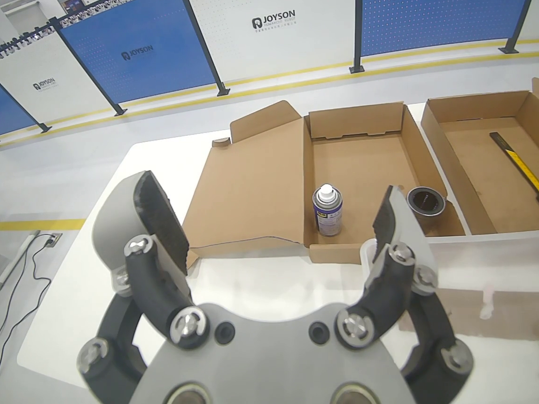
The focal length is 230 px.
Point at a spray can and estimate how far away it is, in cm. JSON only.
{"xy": [328, 210], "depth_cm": 32.4}
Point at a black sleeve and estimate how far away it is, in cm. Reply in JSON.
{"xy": [425, 202], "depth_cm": 33.2}
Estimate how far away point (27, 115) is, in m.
3.032
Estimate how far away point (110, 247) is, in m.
0.089
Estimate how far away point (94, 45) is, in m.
2.261
